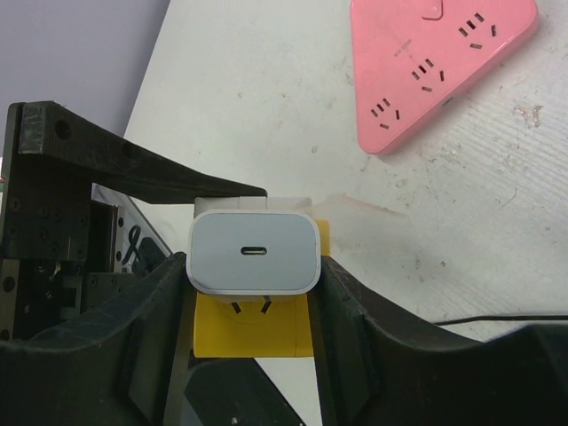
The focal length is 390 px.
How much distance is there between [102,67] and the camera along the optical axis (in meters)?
0.592

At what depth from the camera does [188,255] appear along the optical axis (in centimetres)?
12.0

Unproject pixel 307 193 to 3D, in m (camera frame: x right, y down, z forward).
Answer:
(0.024, -0.021, 0.408)

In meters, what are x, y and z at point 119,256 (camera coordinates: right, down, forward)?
(-0.097, 0.025, 0.221)

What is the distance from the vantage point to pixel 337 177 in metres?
0.386

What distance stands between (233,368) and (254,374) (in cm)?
3.4

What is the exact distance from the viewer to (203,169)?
51.4 centimetres

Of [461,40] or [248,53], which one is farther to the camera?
[248,53]

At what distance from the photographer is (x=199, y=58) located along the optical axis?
1.727 ft

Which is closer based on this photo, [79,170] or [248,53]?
[79,170]

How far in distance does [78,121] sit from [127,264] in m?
0.502

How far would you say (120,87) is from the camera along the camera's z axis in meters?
0.630

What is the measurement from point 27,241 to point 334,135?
300 millimetres

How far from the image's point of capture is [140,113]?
0.621m

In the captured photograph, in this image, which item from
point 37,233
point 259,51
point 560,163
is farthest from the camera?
point 259,51

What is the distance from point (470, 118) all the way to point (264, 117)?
22.1 centimetres

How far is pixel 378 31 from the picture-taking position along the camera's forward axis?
31.5cm
